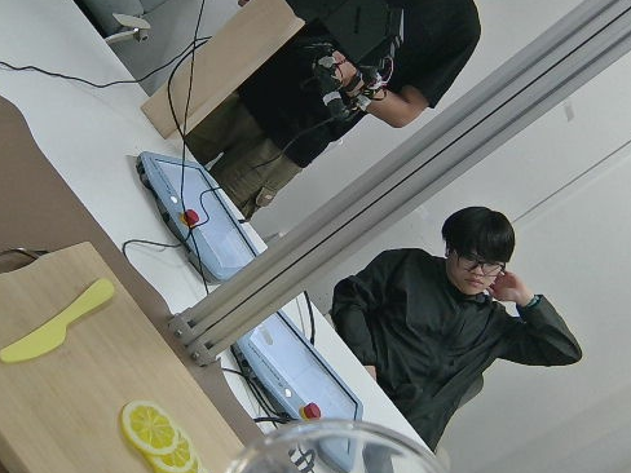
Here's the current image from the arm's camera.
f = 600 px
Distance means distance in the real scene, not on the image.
the spot at pixel <131, 131>–the spot at pixel <237, 124> distance ... 499 mm.
estimated 3D distance, the spot at pixel <3, 299> to the spot at pixel <155, 253> ... 489 mm.
sensor-to-spot at pixel <155, 253> distance ... 987 mm.
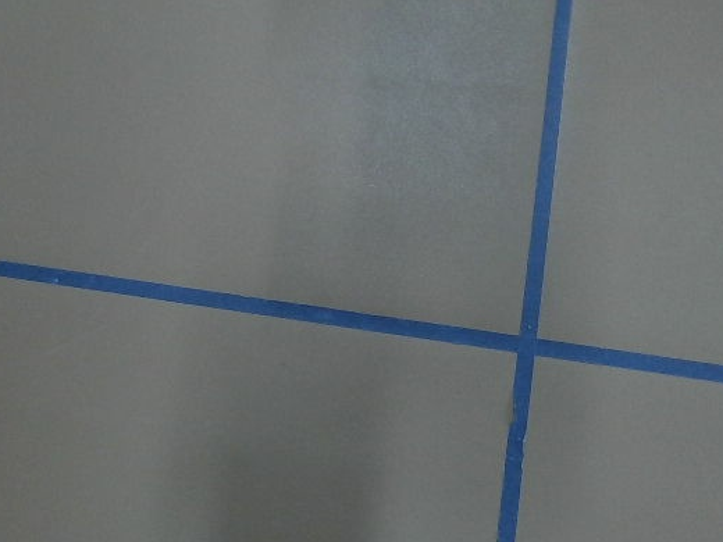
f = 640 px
the spot at pixel <346, 531>–the spot at pixel <424, 368> distance ... 102 mm.
estimated 3D distance, the spot at pixel <153, 435> to the spot at pixel <337, 342> ... 121 mm.
sensor-to-spot at pixel <337, 342> distance ... 383 mm.
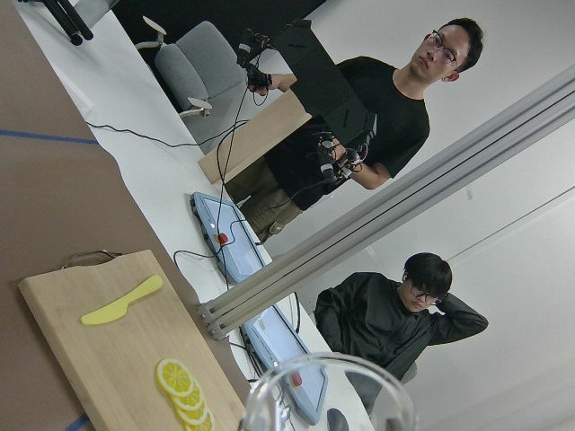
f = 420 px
the spot at pixel <140, 173>–the spot at pixel <252, 36> distance ... 633 mm.
estimated 3D distance, the spot at pixel <413, 115> to the spot at pixel <62, 14> ... 1216 mm.
sensor-to-spot at pixel <384, 286> distance ... 1885 mm.
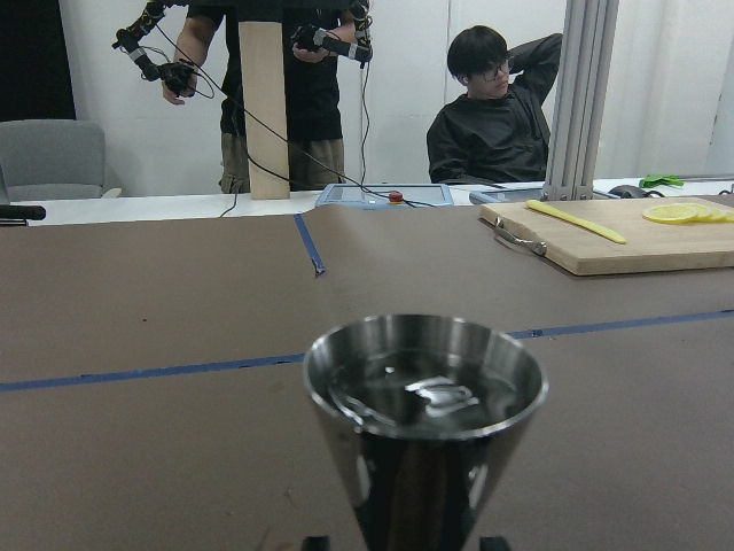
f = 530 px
the spot at pixel <20, 318>–the spot at pixel <56, 37> distance ... 2177 mm.
estimated 3D distance, the spot at pixel <22, 235> to the spot at pixel <545, 307> ... 588 mm.
sensor-to-spot at pixel <56, 37> distance ... 2096 mm.
